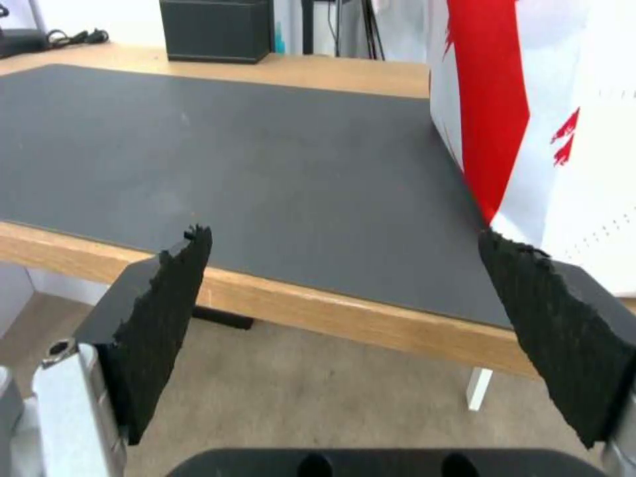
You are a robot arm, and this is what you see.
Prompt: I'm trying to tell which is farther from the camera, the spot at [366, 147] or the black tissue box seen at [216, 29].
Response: Probably the black tissue box seen at [216, 29].

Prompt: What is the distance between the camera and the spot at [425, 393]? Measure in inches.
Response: 44.4 inches from the camera.

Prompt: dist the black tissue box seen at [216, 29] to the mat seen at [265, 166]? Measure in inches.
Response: About 17.5 inches.

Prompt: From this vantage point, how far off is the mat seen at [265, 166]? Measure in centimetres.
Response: Maybe 36.7 centimetres.

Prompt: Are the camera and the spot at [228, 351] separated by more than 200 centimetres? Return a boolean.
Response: false

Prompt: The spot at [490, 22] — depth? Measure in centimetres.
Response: Roughly 22.3 centimetres.

